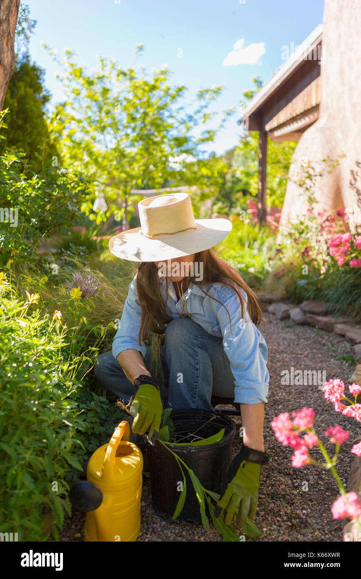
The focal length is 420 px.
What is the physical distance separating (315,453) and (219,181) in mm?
5793

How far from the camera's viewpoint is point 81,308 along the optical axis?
2.41m

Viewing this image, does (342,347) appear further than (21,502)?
Yes

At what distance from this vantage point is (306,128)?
8539mm

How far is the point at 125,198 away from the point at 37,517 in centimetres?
605

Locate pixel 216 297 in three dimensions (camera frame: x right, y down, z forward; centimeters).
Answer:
(16, 4, 186)

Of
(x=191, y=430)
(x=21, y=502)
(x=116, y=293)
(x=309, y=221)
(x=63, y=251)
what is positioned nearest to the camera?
(x=21, y=502)

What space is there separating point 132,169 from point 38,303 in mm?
4807

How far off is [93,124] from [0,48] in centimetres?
392

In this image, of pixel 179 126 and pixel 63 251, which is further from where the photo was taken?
pixel 179 126

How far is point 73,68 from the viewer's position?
21.1 ft

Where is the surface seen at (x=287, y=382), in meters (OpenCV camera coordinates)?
(0.79, 0.69, 3.14)

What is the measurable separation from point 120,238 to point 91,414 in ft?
2.76

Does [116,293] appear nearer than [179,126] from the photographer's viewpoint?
Yes

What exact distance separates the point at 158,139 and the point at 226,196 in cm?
1243

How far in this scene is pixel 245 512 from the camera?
1483mm

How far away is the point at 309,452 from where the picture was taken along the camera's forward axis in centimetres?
221

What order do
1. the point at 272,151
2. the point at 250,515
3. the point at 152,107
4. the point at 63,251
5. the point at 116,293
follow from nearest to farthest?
1. the point at 250,515
2. the point at 116,293
3. the point at 63,251
4. the point at 152,107
5. the point at 272,151

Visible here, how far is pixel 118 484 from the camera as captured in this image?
1.43 metres

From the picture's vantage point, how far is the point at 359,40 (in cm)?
458

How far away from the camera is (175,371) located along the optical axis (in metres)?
1.92

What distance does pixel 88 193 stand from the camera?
3270mm

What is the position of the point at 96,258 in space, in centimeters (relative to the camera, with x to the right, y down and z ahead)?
(-87, -33, 438)
